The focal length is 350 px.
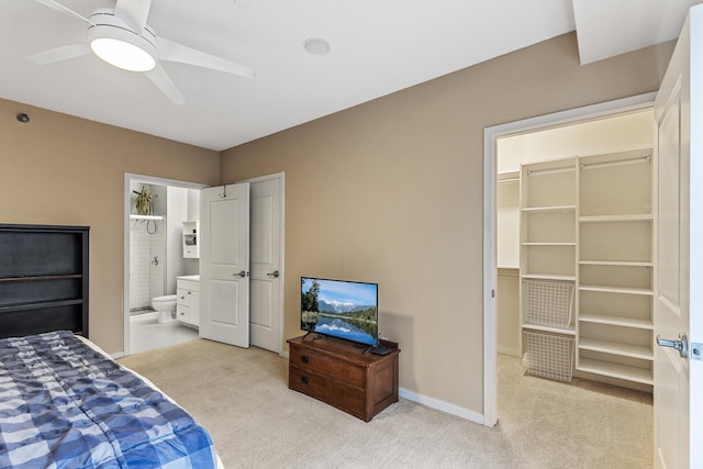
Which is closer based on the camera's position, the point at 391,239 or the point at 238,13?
the point at 238,13

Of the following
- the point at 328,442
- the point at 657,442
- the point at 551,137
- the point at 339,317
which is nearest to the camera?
the point at 657,442

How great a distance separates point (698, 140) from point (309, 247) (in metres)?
3.08

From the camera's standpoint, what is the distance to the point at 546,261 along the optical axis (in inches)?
141

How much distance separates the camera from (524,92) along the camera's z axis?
2369 millimetres

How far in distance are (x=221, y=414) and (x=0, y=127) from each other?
322cm

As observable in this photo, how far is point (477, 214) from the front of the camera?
254 cm

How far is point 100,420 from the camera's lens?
1.32m

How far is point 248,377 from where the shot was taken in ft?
10.9

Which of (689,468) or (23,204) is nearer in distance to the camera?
(689,468)

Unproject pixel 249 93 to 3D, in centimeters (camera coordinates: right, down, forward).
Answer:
(-89, -123, 304)

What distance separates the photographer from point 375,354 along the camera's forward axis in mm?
2707

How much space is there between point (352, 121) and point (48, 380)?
2.85m

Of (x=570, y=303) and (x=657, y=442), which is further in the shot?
(x=570, y=303)

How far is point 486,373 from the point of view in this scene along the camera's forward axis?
248cm

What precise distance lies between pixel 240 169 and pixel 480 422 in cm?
386

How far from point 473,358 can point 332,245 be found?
1.66 m

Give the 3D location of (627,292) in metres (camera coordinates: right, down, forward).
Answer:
(2.33, 0.49, 2.93)

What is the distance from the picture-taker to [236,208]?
4.34 m

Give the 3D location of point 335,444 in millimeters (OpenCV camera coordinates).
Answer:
(-102, 1349, 2234)

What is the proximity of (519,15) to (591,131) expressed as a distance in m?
1.89

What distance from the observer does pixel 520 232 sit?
3.59 meters

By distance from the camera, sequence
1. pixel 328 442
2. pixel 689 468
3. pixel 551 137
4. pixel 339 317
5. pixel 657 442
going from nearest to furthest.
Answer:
pixel 689 468
pixel 657 442
pixel 328 442
pixel 339 317
pixel 551 137
